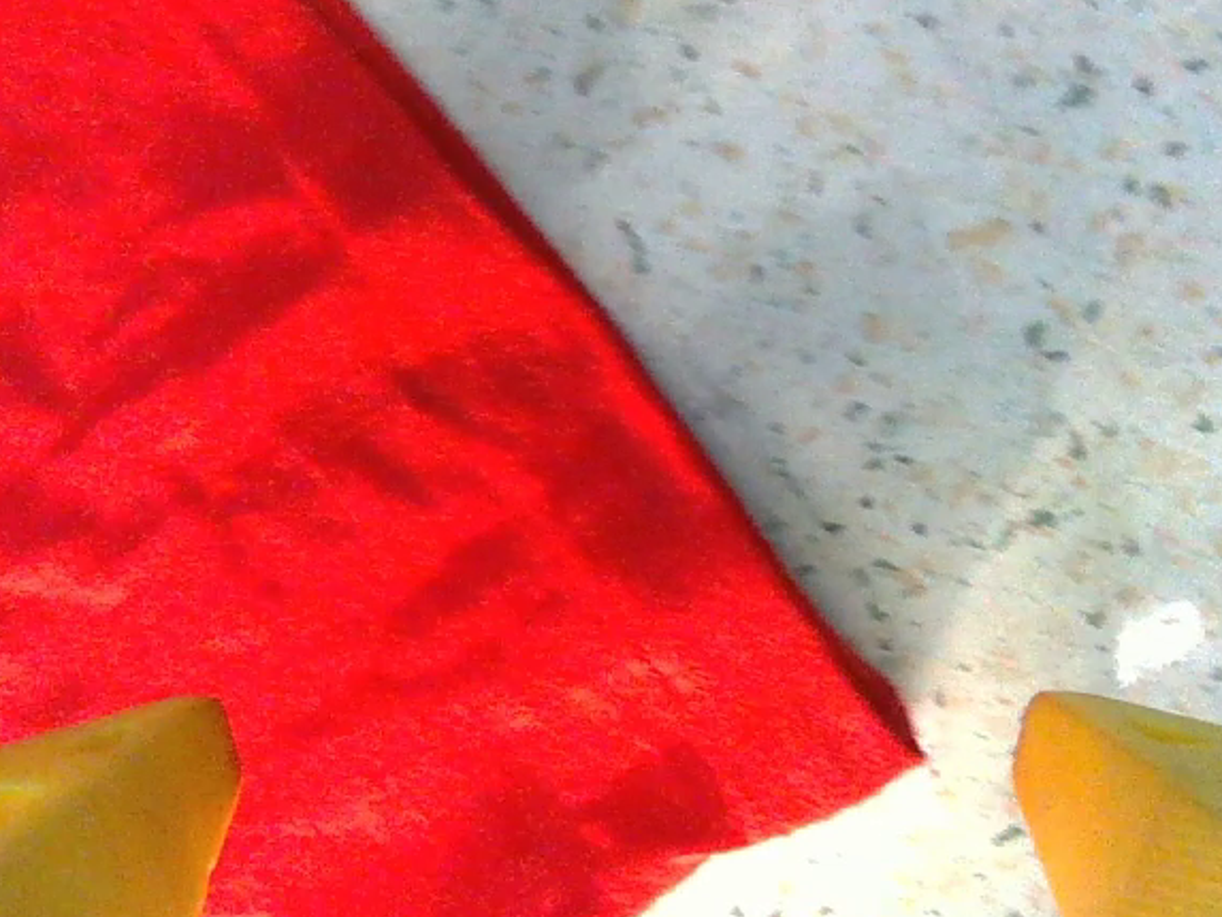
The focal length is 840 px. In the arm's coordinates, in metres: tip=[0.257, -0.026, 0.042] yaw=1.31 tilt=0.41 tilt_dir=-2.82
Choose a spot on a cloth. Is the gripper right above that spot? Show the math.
Cloth: at (293, 442)
Going straight down, the gripper lands at: (672, 638)
Gap right in the picture ≈ -0.060 m
Gap up in the picture ≈ 0.028 m
Picture right, in the arm's axes = (cos(yaw), sin(yaw)) = (cos(1.31), sin(1.31)) = (0.258, 0.966)
Picture up, in the arm's axes = (-sin(yaw), cos(yaw)) = (-0.966, 0.258)
Move = gap right * picture right + gap up * picture up = -0.060 * (0.258, 0.966) + 0.028 * (-0.966, 0.258) = (-0.043, -0.051) m
New position = tip + move = (0.257, -0.026) + (-0.043, -0.051) = (0.214, -0.077) m
Length of the move = sqrt((-0.043)^2 + (-0.051)^2) = 0.067 m
Lined up (within 0.02 m)? 0.067 >= 0.02, so no
